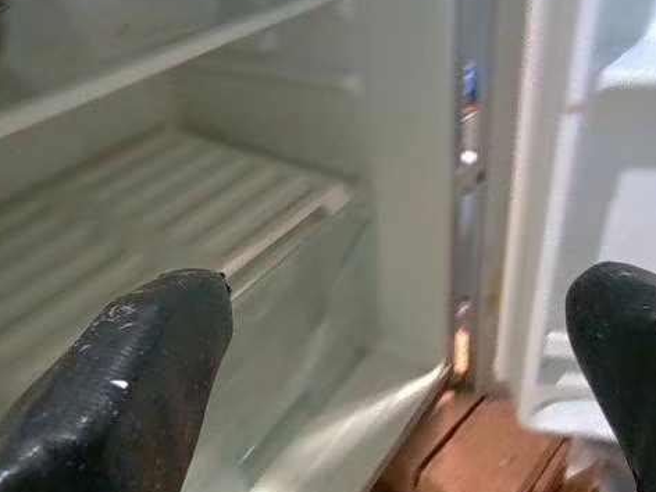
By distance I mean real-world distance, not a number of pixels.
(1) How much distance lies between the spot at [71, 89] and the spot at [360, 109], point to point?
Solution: approx. 26 centimeters
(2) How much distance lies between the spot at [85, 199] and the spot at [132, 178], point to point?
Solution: approx. 5 centimeters
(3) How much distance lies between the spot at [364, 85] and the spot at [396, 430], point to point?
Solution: approx. 35 centimeters
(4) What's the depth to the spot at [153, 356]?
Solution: approx. 7 centimeters
